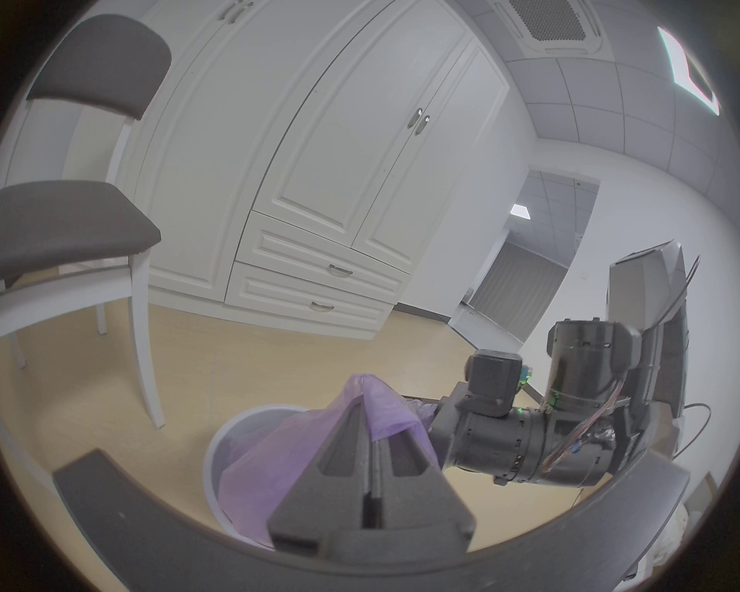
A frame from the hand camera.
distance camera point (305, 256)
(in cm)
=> 72 cm
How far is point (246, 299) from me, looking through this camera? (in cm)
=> 70 cm
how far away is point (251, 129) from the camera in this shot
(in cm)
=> 43 cm
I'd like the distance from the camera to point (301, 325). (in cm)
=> 88 cm
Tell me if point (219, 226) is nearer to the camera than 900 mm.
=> yes
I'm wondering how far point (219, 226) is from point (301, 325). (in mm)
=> 530 mm
